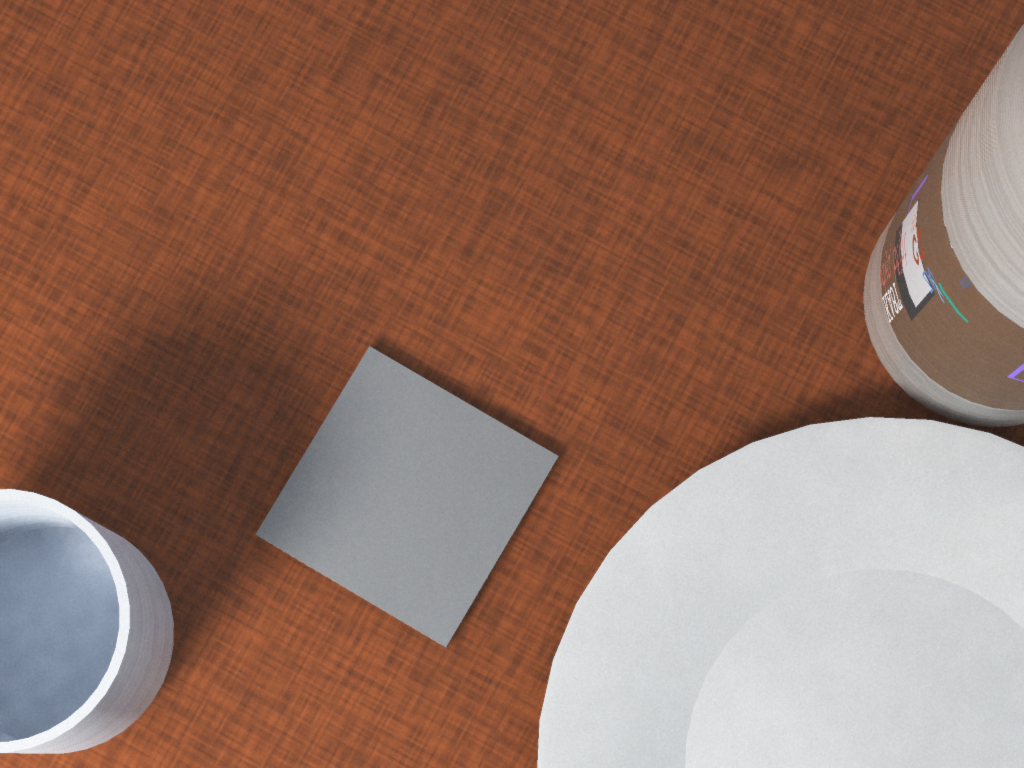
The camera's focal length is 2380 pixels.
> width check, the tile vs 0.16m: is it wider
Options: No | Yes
No
